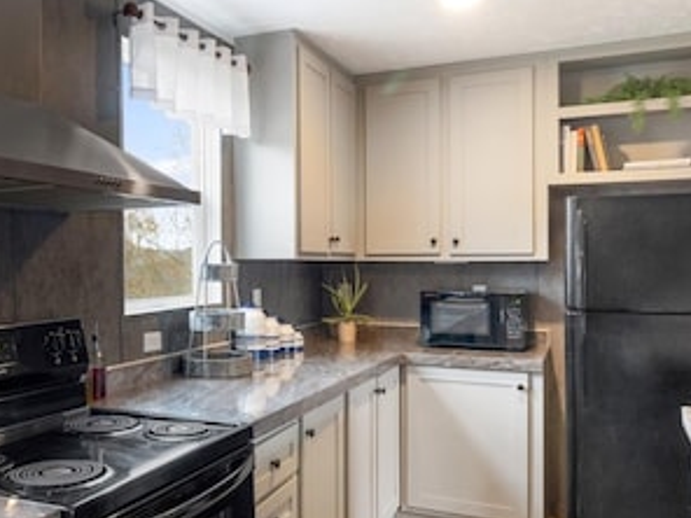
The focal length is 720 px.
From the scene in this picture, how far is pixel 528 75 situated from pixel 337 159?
1.00 m

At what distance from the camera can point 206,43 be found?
9.53 ft

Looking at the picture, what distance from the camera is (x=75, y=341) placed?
203 cm

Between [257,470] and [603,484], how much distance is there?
1.84 m

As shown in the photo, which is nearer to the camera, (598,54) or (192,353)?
(192,353)

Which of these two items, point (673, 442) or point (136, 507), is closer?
point (136, 507)

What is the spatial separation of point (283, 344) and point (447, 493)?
3.64ft

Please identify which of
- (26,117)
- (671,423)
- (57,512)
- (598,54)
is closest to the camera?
(57,512)

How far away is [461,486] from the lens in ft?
11.4

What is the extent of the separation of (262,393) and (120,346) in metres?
0.54

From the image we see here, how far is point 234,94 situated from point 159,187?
137 cm

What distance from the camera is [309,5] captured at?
304 cm

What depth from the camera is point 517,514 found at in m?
3.41

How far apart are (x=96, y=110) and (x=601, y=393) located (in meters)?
2.34

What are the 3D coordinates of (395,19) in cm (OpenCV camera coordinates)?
(18, -100, 327)

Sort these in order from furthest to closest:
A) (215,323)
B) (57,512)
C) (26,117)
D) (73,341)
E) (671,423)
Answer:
(671,423) > (215,323) > (73,341) > (26,117) > (57,512)

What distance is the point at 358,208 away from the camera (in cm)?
410

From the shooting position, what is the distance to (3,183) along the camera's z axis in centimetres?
145

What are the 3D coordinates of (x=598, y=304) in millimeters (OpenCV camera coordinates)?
(1016, 204, 3251)

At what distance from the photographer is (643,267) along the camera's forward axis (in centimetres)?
320

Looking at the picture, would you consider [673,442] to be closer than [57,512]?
No

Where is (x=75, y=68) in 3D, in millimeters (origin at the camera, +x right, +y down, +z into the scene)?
(-870, -611, 2265)

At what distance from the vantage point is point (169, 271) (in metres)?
2.85
